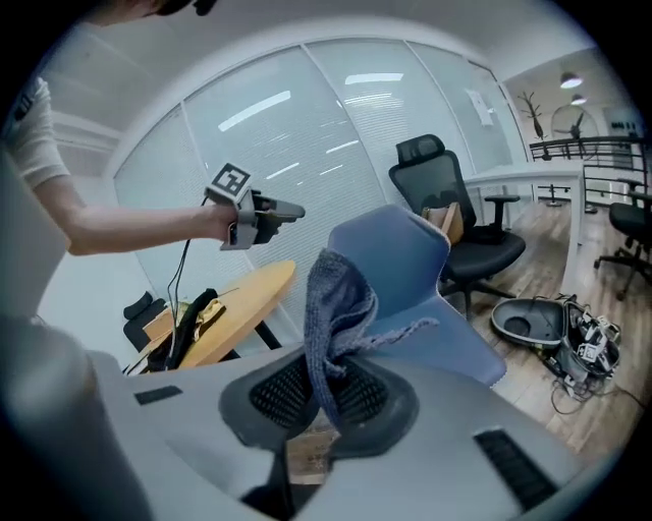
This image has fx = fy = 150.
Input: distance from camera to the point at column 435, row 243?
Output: 46.1cm
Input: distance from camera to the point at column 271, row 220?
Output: 28.9cm
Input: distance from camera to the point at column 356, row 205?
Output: 100.8cm
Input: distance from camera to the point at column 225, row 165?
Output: 20.8cm
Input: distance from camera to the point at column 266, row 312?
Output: 35.5cm
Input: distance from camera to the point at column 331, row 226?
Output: 103.3cm
